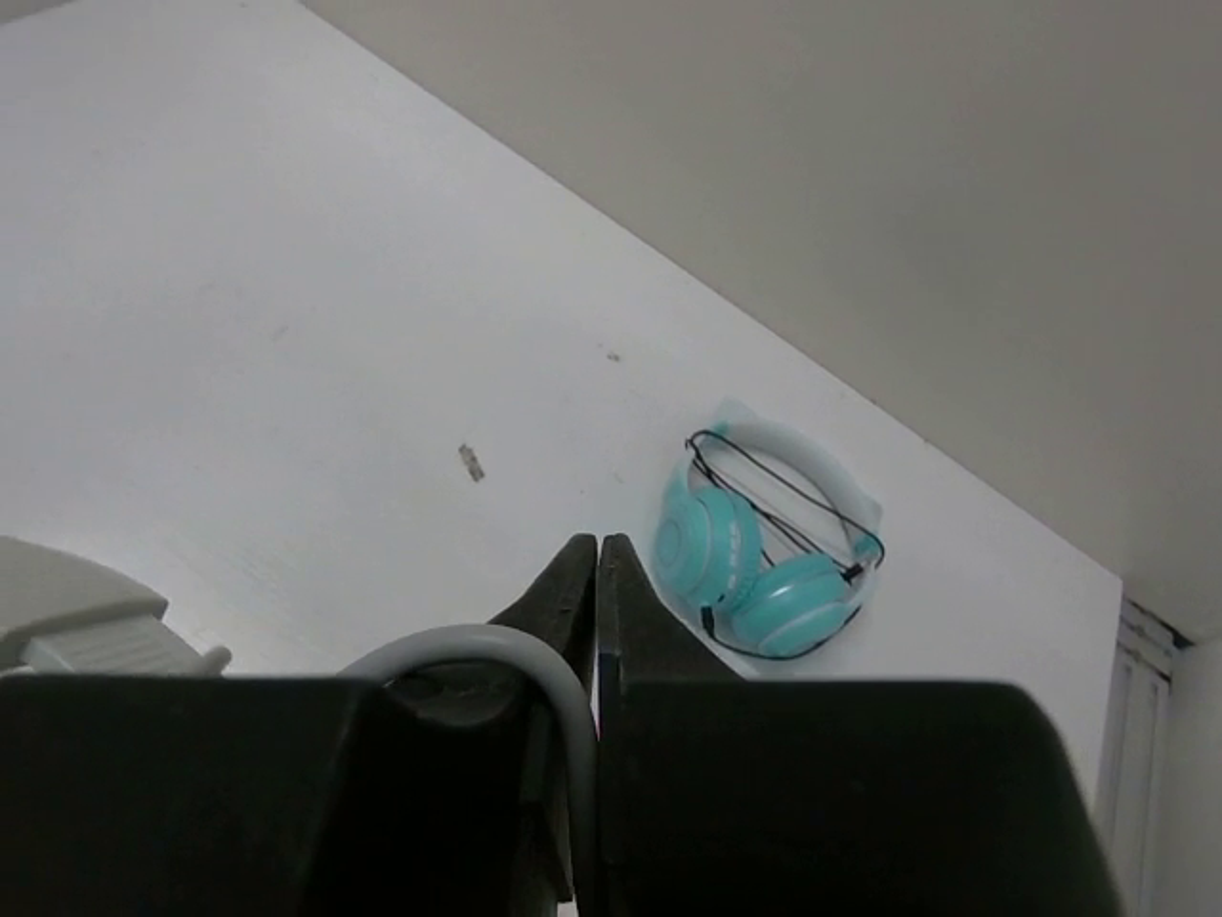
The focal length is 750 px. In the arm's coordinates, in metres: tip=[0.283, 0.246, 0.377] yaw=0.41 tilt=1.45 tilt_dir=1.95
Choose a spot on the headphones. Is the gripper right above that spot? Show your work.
Headphones: at (787, 606)
Where the gripper would land: (444, 802)
Offset right in the image ≈ 0.205 m
Offset up in the image ≈ 0.125 m
Image right, in the arm's axes = (cos(yaw), sin(yaw)) = (cos(0.41), sin(0.41)) = (0.917, 0.399)
Image up, in the arm's axes = (-sin(yaw), cos(yaw)) = (-0.399, 0.917)
Move = offset right × image right + offset up × image up = 0.205 × (0.917, 0.399) + 0.125 × (-0.399, 0.917) = (0.138, 0.196) m
Goal = tip + move = (0.283, 0.246) + (0.138, 0.196) = (0.421, 0.442) m
Distance to move = √(0.138² + 0.196²) = 0.240 m
Lined up (within 0.02 m)? 0.240 ≥ 0.02, so no
